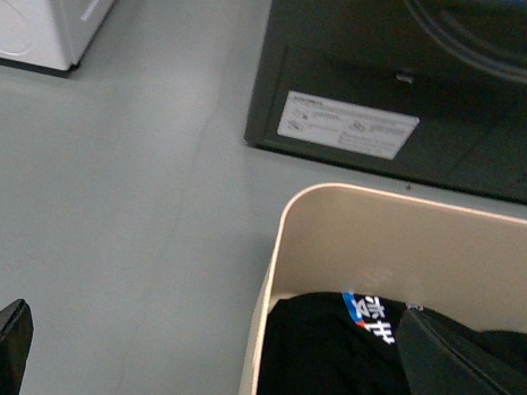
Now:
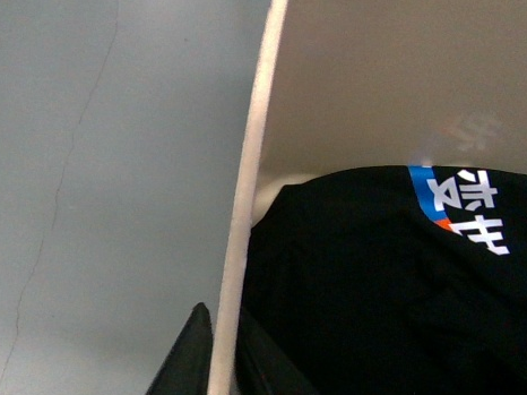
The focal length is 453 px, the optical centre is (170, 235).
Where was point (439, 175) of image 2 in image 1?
[356, 298]
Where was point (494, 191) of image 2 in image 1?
[383, 308]
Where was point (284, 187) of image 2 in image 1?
[279, 300]
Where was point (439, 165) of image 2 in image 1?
[356, 293]
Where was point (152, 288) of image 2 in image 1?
[205, 350]
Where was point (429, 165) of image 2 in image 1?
[352, 293]
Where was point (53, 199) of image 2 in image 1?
[151, 299]
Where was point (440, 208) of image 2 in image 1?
[359, 315]
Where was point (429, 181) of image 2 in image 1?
[352, 301]
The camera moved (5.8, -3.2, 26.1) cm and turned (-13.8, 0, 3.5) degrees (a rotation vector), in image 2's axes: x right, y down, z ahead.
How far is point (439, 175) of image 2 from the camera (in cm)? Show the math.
Same point in image 1: (356, 298)
Lens distortion: small
With the camera's turn undone = (356, 298) rotated by (13.8, 0, -3.5) degrees = (356, 177)
Parallax in x = 356 − 439 = -83 px
Pixels from centre = 356 − 170 = 186 px
Depth = (focal length × move right − pixels from centre × move ahead) ÷ parallax = (453 × 5.8 − 186 × 26.1) ÷ (-83) = (2627.4 − 4854.6) ÷ (-83) = -2227.2 ÷ (-83) = 26.8 cm
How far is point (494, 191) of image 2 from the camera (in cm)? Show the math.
Same point in image 1: (383, 308)
Lens distortion: small
With the camera's turn undone = (383, 308) rotated by (13.8, 0, -3.5) degrees = (382, 185)
Parallax in x = 382 − 494 = -112 px
Pixels from centre = 382 − 170 = 212 px
Depth = (focal length × move right − pixels from centre × move ahead) ÷ parallax = (453 × 5.8 − 212 × 26.1) ÷ (-112) = (2627.4 − 5533.2) ÷ (-112) = -2905.8 ÷ (-112) = 25.9 cm
